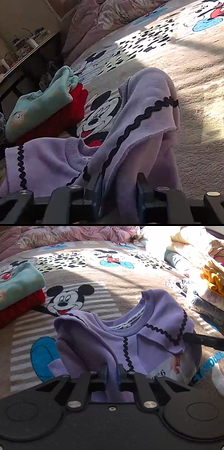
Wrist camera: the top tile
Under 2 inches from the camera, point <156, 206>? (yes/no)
no
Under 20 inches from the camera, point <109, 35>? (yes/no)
no
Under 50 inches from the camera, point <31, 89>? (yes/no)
no
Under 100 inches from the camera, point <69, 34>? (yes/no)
yes
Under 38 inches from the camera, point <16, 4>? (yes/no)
no
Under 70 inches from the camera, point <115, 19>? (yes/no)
yes
